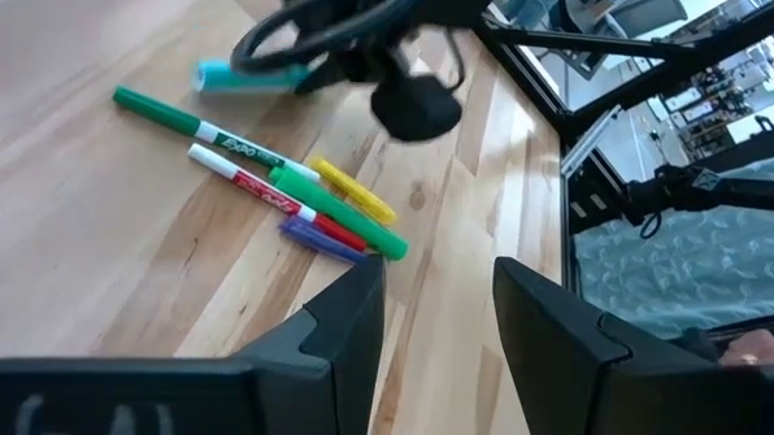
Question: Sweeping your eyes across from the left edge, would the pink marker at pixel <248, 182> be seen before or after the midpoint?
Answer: before

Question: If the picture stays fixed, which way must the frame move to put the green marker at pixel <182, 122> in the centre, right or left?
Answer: left

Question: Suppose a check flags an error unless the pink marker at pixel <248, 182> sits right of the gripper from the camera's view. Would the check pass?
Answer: no

